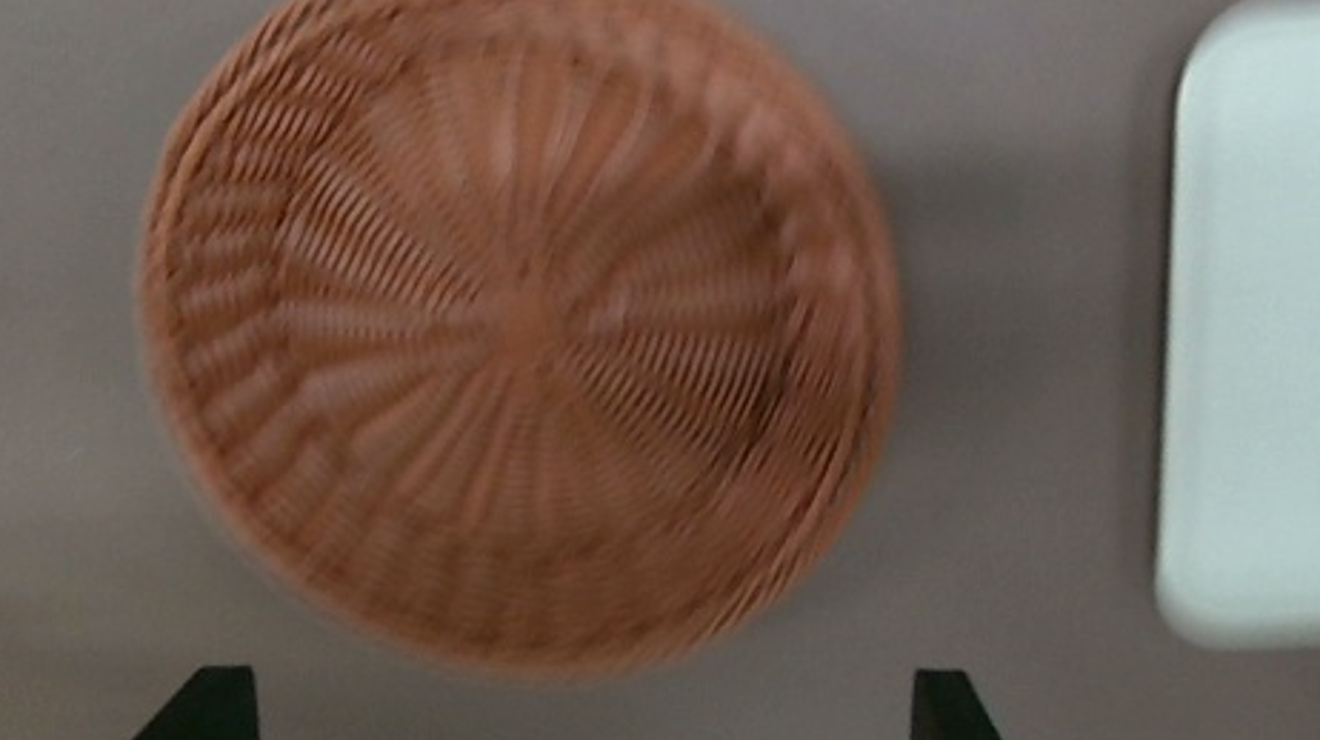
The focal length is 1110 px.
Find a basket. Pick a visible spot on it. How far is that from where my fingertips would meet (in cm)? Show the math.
Where the fingertips would meet: pixel (594, 684), depth ~ 16.3 cm
Basket: pixel (518, 278), depth ~ 45.8 cm
Forward = object depth - fingertip depth = 45.8 - 16.3 = 29.5 cm
Right of the fingertips ~ -5.3 cm
Down from the fingertips ~ -7.3 cm
Straight-line distance = sqrt(forward**2 + right**2 + down**2) = sqrt(29.5**2 + (-5.3)**2 + (-7.3)**2) = 30.8 cm
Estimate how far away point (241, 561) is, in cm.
52.5
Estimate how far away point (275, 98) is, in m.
0.414
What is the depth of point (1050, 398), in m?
0.471
